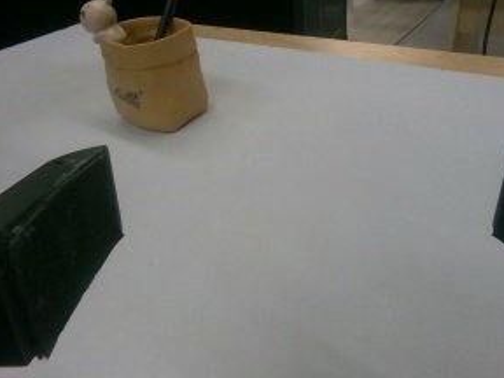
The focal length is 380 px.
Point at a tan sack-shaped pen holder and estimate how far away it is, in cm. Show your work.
Location: (153, 67)
Edge pixels: (107, 85), (198, 65)
Span in pixels = √((198 - 107)² + (85 - 65)²) = 93 px
Real span ≈ 7.7 cm
Depth = focal length · real span / span in pixels = 380 · 7.7 / 93 = 31.5 cm
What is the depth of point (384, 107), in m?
0.32
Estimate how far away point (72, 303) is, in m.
0.07
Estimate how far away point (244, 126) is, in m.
0.32
